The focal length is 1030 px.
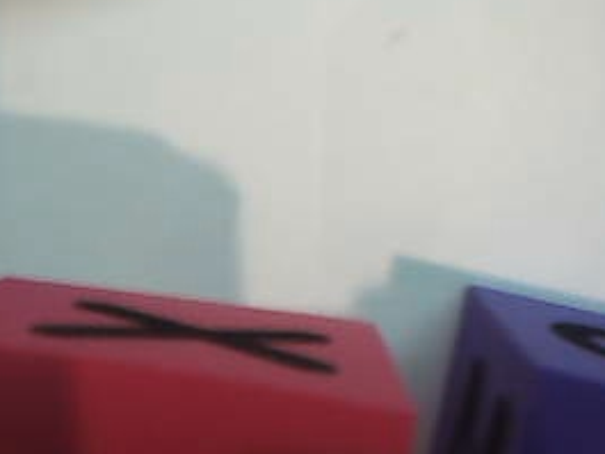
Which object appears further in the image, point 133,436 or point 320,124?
point 320,124

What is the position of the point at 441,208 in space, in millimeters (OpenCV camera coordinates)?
(27, -4, 204)

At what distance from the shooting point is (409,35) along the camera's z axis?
19.8cm

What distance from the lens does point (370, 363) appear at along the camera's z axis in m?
0.10

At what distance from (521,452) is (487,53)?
0.08 metres

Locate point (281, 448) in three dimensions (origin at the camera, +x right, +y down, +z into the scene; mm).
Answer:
(-2, 17, 83)

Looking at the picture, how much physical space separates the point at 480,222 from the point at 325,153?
0.107 feet

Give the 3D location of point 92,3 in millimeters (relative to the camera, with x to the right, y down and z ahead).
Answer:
(-40, -43, 195)

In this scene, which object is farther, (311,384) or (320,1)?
(320,1)

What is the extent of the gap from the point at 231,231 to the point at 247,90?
0.03 meters

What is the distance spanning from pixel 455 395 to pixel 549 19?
7.3 cm

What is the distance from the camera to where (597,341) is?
18.4cm

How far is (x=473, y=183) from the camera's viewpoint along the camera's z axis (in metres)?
0.20

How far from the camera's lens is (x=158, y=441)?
8.2 centimetres

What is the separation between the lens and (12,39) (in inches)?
7.69

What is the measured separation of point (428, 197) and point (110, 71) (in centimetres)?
6.6

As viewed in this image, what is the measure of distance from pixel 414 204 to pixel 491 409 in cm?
4.5

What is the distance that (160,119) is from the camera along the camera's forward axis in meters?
0.20

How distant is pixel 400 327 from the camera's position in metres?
0.21

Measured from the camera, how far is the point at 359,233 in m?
0.20
